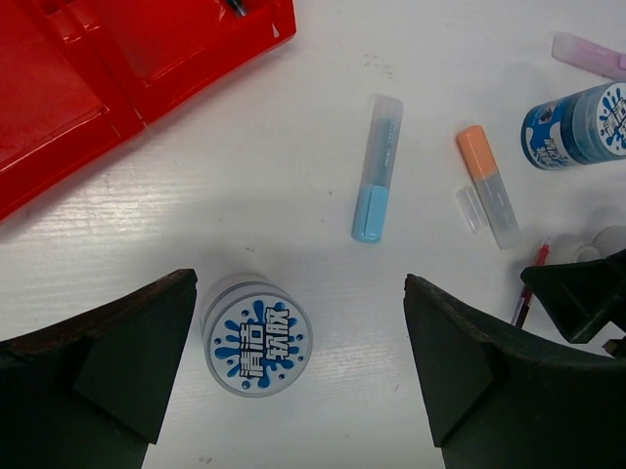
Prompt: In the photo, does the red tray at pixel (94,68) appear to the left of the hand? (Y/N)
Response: Y

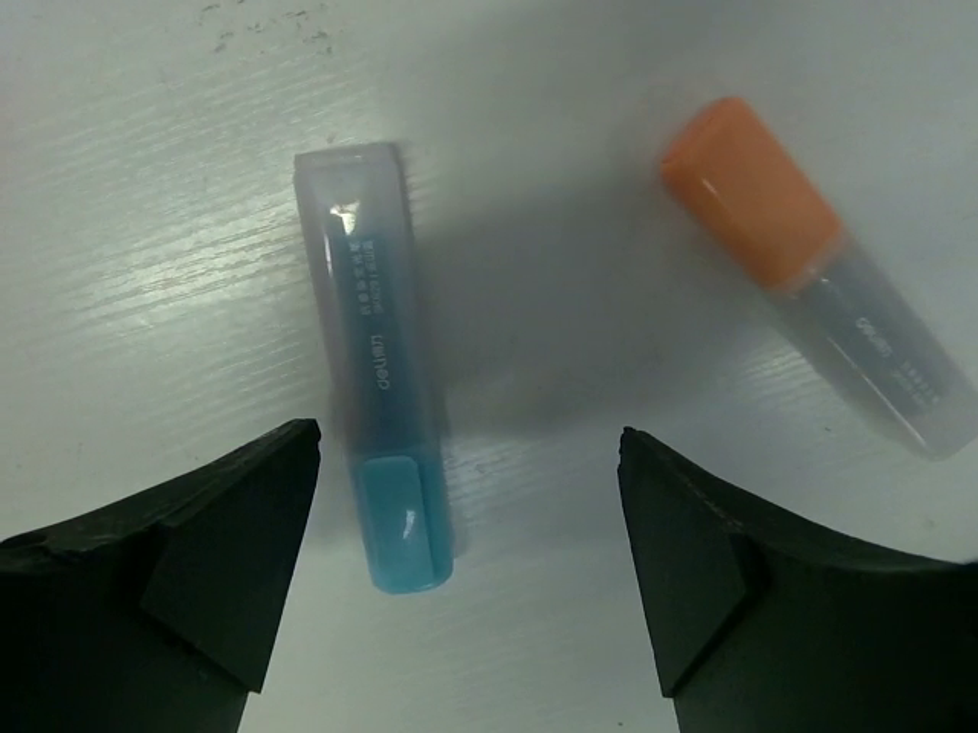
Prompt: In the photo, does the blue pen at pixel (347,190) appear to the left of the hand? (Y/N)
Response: Y

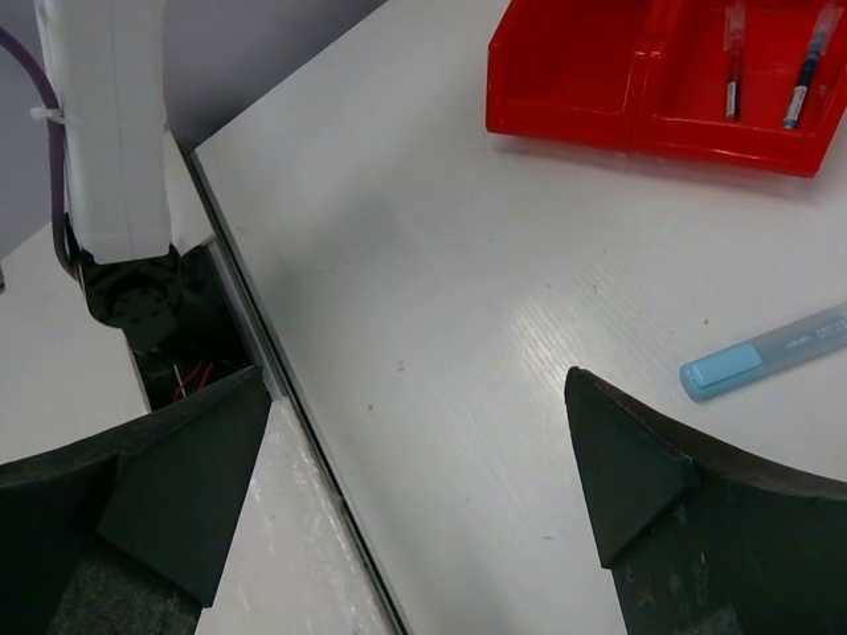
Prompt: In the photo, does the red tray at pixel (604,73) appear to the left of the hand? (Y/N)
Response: N

